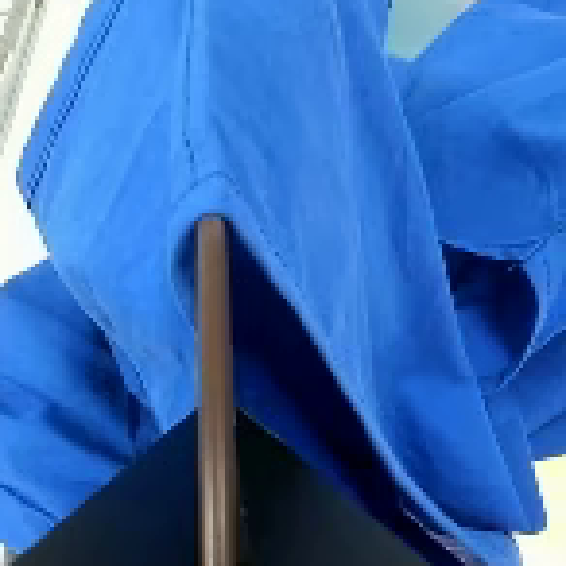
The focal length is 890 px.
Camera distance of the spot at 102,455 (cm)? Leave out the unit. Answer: 37.9
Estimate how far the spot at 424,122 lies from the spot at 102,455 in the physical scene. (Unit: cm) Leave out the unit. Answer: 19.3
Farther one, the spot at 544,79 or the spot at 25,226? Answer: spot at 25,226
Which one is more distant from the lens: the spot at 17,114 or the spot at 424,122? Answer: spot at 17,114
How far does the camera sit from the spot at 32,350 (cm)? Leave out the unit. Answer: 40.6
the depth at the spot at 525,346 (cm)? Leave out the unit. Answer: 32.6
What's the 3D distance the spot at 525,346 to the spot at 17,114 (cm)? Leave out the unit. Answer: 47.8
